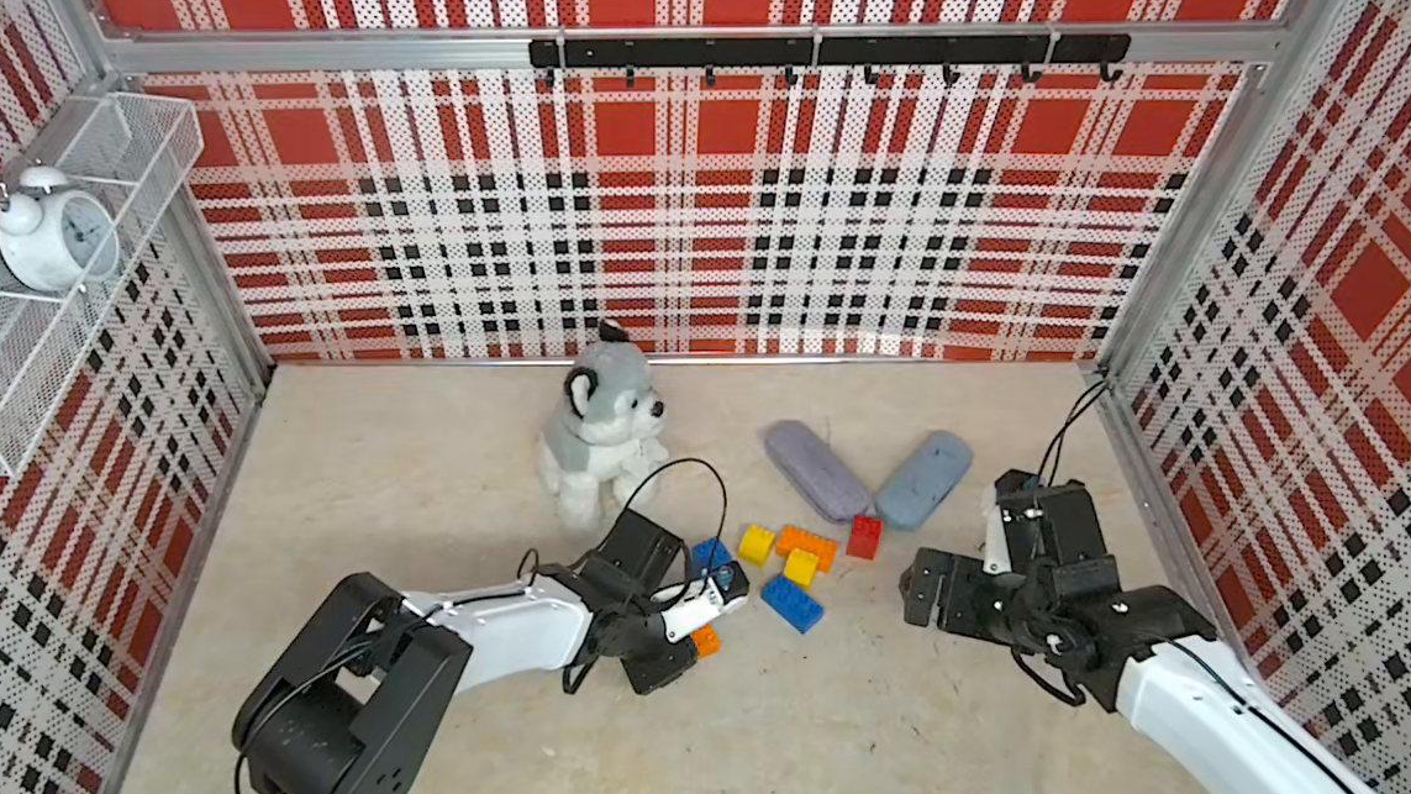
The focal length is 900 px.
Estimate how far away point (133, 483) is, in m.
0.991
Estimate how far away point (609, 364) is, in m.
0.947
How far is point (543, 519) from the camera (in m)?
1.069
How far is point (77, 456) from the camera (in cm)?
89.1
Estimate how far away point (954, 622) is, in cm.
75.7
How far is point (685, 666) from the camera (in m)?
0.850
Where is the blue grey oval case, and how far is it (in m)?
(938, 461), 1.090 m
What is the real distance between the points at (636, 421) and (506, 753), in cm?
36.0
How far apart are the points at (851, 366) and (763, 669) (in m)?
0.509
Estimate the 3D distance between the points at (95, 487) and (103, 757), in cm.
27.8
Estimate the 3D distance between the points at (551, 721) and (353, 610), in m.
0.431
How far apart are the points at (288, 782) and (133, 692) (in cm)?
61.2
